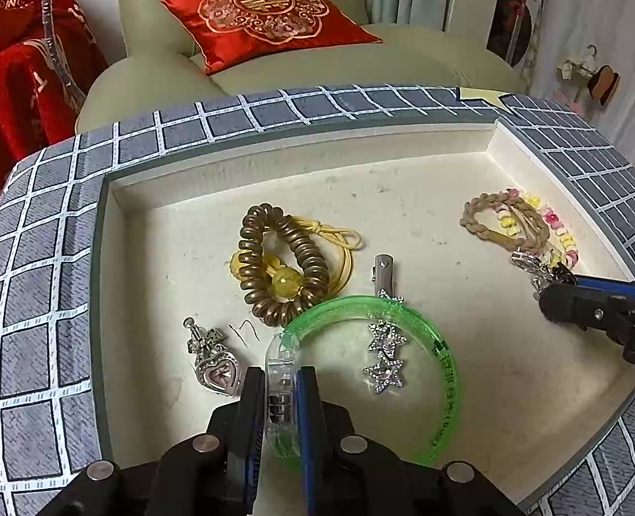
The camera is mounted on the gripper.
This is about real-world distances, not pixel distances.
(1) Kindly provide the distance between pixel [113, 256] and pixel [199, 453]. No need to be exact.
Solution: 116 millimeters
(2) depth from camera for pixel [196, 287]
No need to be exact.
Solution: 155 millimeters
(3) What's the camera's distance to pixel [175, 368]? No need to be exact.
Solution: 129 millimeters
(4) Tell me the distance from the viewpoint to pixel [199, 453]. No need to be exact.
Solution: 68 millimeters
